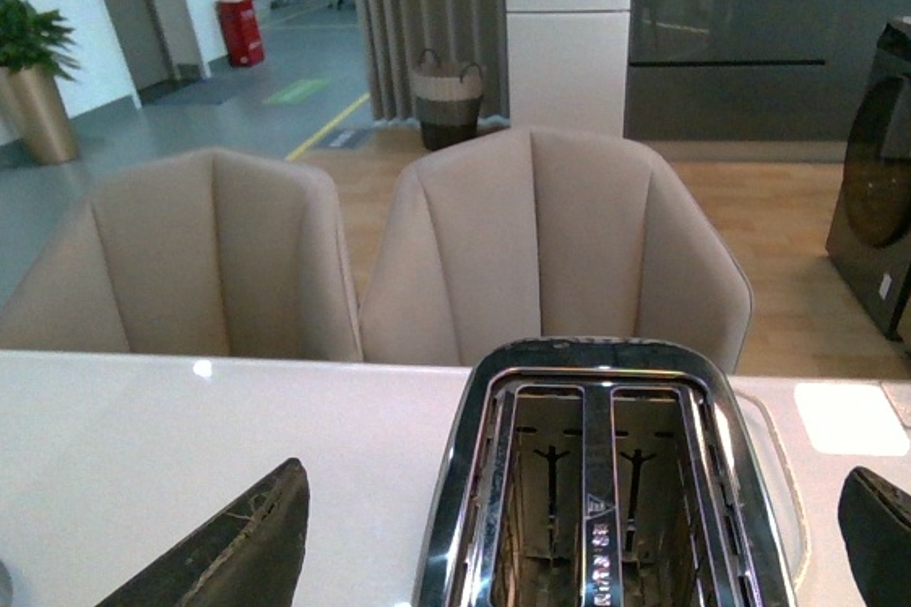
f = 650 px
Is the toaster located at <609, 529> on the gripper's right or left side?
The toaster located at <609, 529>? right.
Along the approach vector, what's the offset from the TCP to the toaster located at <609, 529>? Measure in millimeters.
126 millimeters.
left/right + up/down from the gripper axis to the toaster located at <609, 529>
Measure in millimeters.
Shift 31 millimeters right and 141 millimeters down.
